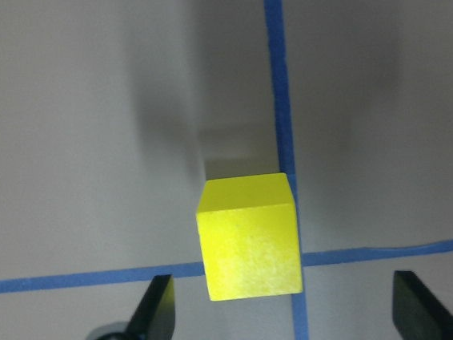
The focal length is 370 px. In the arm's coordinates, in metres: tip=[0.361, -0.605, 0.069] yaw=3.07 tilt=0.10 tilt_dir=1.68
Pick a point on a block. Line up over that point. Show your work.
Block: pixel (246, 213)
Spot straight below the gripper: (276, 251)
Gap right in the image ≈ -0.015 m
Gap up in the image ≈ 0.020 m
Image right, in the arm's axes = (cos(yaw), sin(yaw)) = (cos(3.07), sin(3.07)) = (-0.997, 0.072)
Image up, in the arm's axes = (-sin(yaw), cos(yaw)) = (-0.072, -0.997)
Move = gap right * image right + gap up * image up = -0.015 * (-0.997, 0.072) + 0.020 * (-0.072, -0.997) = (0.014, -0.021) m
New position = tip + move = (0.361, -0.605) + (0.014, -0.021) = (0.375, -0.626) m
Distance to move = sqrt(0.014^2 + (-0.021)^2) = 0.025 m
Lined up to begin with (within 0.02 m)? 0.025 >= 0.02, so no
